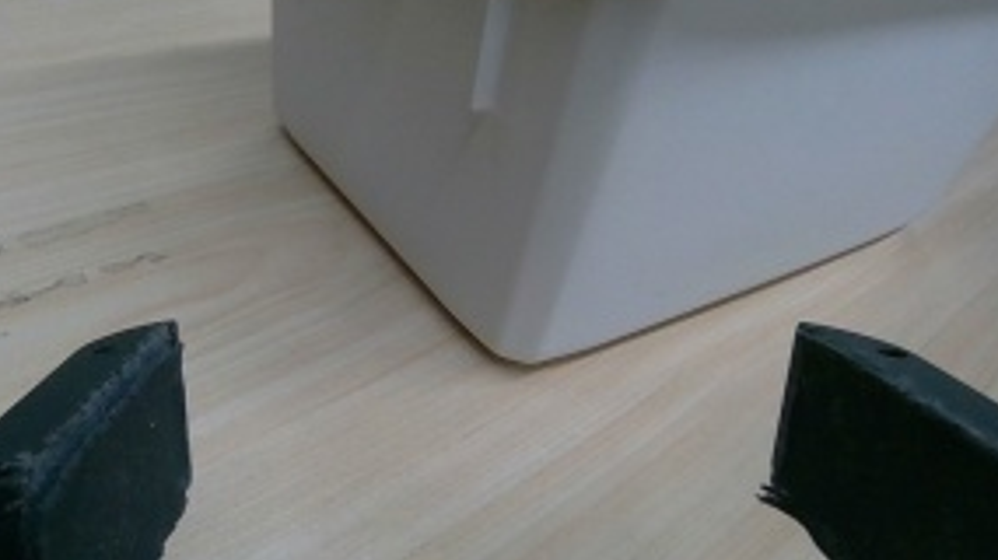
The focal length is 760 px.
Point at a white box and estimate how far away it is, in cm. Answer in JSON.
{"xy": [642, 92], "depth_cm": 16.1}
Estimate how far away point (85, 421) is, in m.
0.075
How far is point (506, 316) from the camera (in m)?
0.210
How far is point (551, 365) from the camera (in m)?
0.223
